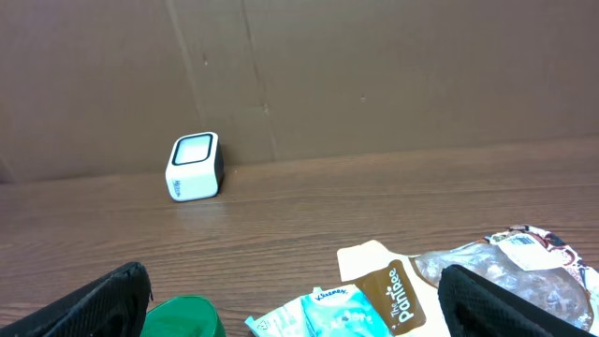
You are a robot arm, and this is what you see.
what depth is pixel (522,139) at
56.3 cm
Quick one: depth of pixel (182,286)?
36.2 cm
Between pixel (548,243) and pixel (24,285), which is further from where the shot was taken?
pixel (24,285)
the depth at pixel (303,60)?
55.7 cm
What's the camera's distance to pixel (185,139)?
60.5 cm
